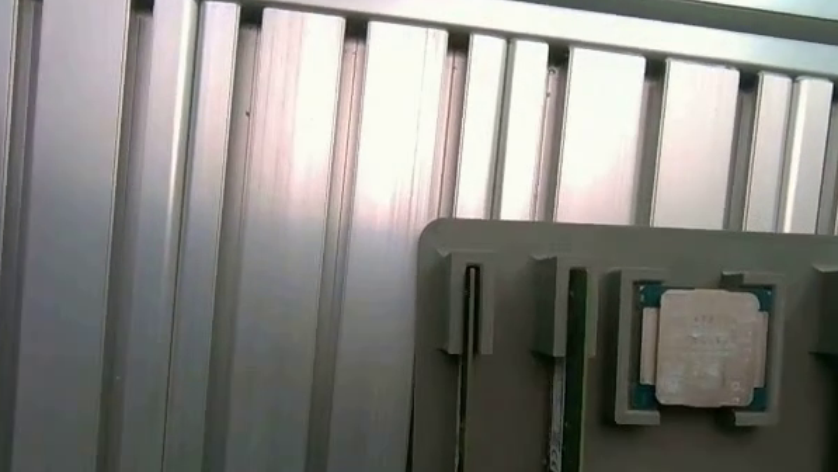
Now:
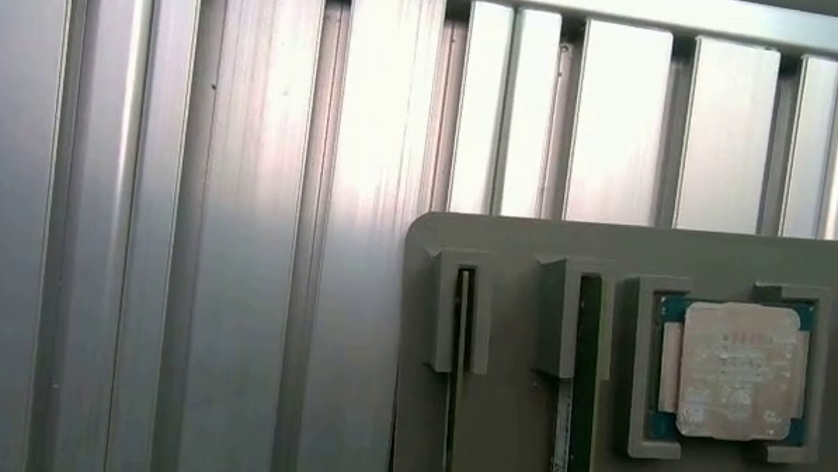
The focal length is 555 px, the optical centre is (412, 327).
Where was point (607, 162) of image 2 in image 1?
[591, 170]
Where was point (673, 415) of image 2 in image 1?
[652, 387]
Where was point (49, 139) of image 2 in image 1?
[109, 165]
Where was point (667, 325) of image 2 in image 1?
[645, 310]
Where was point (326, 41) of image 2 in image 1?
[345, 71]
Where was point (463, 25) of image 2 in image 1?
[463, 55]
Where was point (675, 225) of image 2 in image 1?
[652, 222]
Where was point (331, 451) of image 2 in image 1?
[359, 427]
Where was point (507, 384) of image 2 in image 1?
[510, 364]
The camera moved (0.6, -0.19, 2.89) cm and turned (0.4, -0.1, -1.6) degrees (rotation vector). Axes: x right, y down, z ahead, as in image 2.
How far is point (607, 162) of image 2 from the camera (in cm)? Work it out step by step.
Match in image 1: (591, 170)
Lens distortion: small
With the camera's turn undone = (591, 170) rotated by (-0.4, 0.1, 1.6) degrees = (596, 179)
Parallax in y = 179 - 162 = 17 px
Pixels from centre = 179 - 327 = -148 px
Depth = (focal length * move down - pixels from centre * move ahead) / parallax = (555 * (-0.19) - (-148) * 2.89) / 17 = (-105.45 - (-427.72)) / 17 = 322.27 / 17 = 19.0 cm
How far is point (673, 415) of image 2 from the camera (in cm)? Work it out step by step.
Match in image 1: (652, 387)
Lens distortion: small
With the camera's turn undone = (652, 387) rotated by (-0.4, 0.1, 1.6) degrees = (652, 398)
Parallax in x = 652 - 673 = -21 px
Pixels from centre = 652 - 412 = 240 px
Depth = (focal length * move right - pixels from centre * move ahead) / parallax = (555 * 0.6 - 240 * 2.89) / (-21) = (333 - 693.6) / (-21) = -360.6 / (-21) = 17.2 cm
